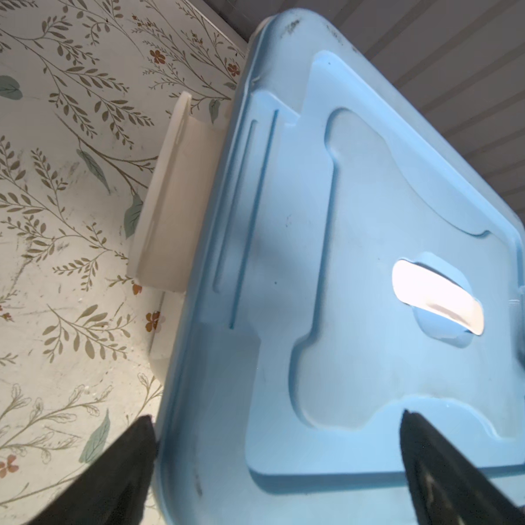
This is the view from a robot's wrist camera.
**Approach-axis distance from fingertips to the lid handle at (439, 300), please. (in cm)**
I'd say 10.5cm.

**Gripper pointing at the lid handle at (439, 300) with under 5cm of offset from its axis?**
Nope.

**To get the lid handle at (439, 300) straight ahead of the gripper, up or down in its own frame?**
Go down.

